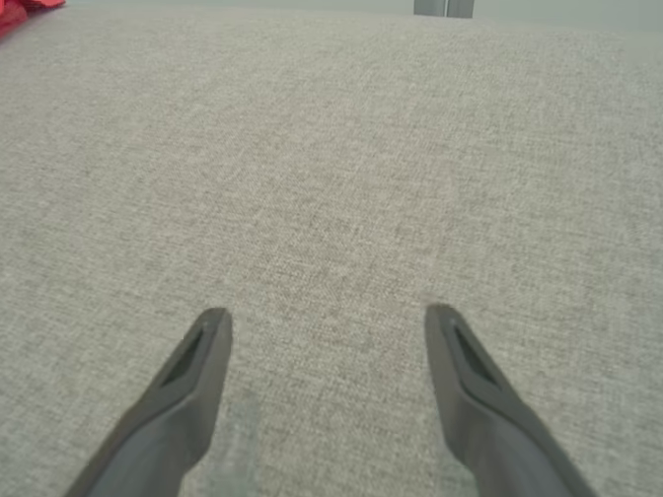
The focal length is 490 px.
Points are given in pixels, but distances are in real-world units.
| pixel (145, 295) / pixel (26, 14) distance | 14 in. |
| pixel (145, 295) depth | 6 in. |
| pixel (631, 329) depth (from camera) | 5 in. |
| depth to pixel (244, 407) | 4 in. |
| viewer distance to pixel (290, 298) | 5 in. |
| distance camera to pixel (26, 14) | 15 in. |
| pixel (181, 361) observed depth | 4 in. |
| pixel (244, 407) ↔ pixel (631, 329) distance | 4 in. |
